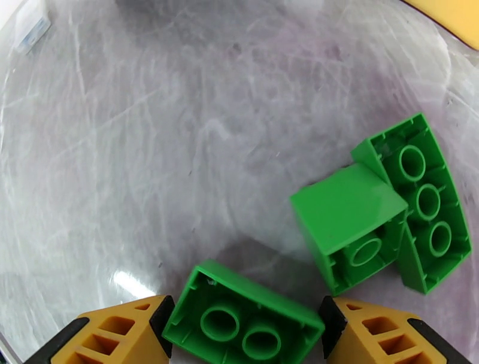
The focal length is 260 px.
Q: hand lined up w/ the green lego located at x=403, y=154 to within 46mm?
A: no
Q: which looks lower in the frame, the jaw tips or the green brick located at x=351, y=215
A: the jaw tips
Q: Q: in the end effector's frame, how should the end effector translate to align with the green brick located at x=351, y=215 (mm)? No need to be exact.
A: 30mm to the right, 43mm up
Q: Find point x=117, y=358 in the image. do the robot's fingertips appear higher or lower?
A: higher
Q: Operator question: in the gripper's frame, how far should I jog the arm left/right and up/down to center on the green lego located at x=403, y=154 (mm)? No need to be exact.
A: 57mm to the right, 57mm up
